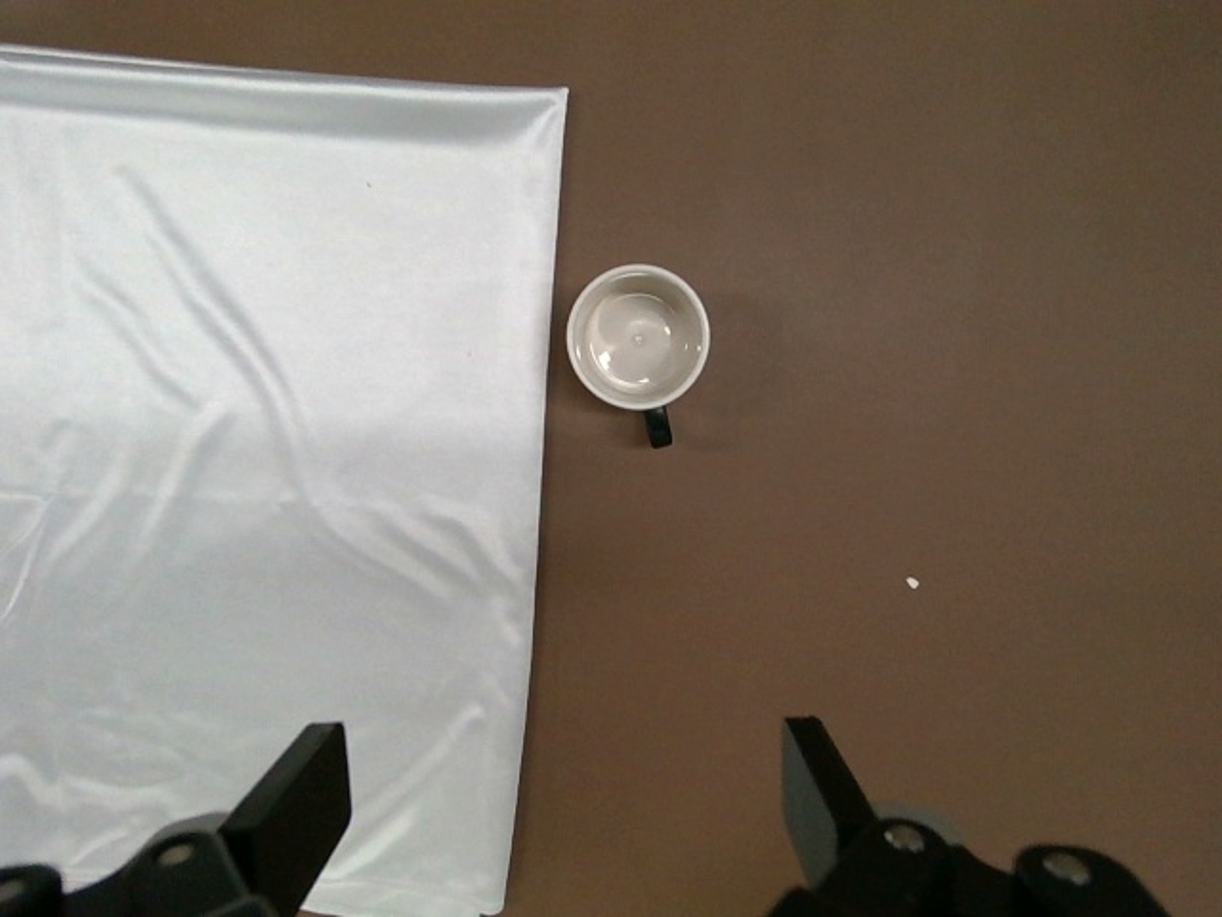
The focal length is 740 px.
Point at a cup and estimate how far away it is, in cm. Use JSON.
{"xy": [638, 323], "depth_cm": 56.6}
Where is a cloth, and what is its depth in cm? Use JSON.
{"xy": [277, 281], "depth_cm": 57.3}
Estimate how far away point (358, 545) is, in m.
0.60
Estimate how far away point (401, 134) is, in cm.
55.3
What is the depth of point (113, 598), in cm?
61.3
